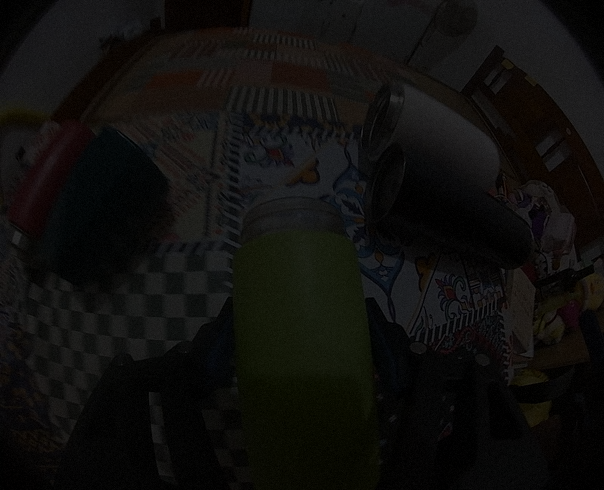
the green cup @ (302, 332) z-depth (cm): 7.9
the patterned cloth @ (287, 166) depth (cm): 18.6
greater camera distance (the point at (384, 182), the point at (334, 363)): point at (384, 182)
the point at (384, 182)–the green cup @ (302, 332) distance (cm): 12.9
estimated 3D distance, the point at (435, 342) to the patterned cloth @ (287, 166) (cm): 18.7
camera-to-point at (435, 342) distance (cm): 14.9
